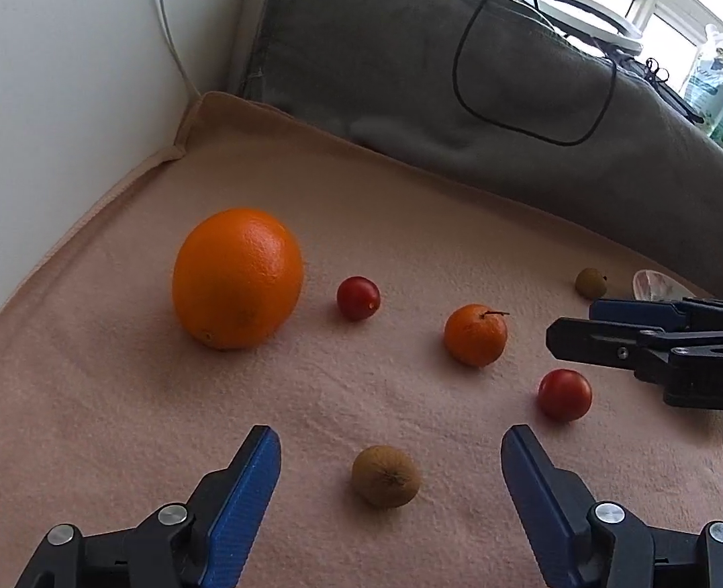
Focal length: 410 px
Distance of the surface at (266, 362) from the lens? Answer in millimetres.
195 millimetres

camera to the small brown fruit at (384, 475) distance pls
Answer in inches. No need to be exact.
6 inches

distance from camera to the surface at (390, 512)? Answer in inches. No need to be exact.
6 inches

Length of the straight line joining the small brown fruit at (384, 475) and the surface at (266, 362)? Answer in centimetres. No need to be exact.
8 centimetres

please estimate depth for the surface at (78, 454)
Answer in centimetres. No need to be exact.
13 centimetres

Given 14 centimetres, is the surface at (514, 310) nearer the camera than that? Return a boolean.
False

